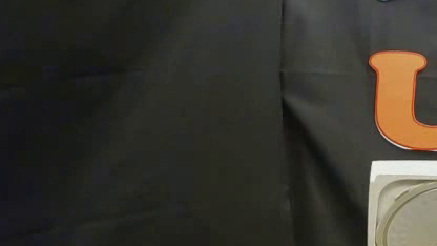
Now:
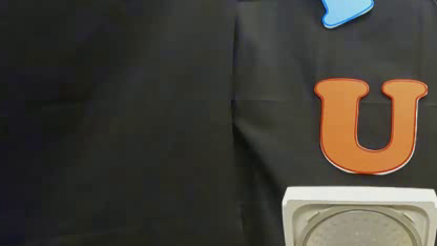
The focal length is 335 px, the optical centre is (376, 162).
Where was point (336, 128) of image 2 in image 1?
[392, 103]
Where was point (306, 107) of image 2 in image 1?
[360, 81]
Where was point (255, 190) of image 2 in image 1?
[303, 169]
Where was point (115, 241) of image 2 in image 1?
[153, 225]
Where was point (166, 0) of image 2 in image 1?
out of view
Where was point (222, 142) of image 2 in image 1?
[269, 118]
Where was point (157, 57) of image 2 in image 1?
[201, 26]
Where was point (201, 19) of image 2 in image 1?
out of view
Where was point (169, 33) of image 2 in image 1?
[214, 1]
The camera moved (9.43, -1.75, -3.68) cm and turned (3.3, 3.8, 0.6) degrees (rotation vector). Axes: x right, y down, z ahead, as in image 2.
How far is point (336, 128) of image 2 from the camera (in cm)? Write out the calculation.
Match in image 1: (392, 103)
Lens distortion: too large to triangulate
Depth ≈ 91.6 cm
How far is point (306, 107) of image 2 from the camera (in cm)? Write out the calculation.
Match in image 1: (360, 81)
Lens distortion: too large to triangulate
Depth ≈ 92.0 cm
